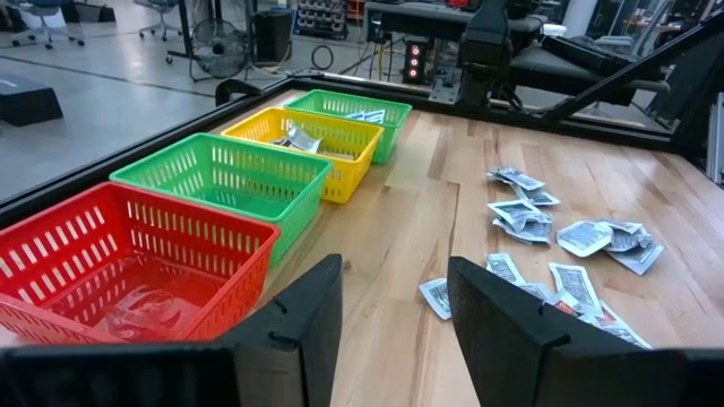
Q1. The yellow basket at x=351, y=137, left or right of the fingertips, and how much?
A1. 3 centimeters to the left

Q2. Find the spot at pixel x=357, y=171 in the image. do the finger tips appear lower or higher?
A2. Lower

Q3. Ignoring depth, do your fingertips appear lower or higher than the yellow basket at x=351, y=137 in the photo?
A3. Lower

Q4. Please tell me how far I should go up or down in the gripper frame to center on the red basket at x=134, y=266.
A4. 9 centimeters down

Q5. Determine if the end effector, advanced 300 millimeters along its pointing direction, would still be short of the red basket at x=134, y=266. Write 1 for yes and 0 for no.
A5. 0

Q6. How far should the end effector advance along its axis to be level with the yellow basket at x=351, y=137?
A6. About 37 centimeters

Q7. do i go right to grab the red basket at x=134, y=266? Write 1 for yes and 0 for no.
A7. 0

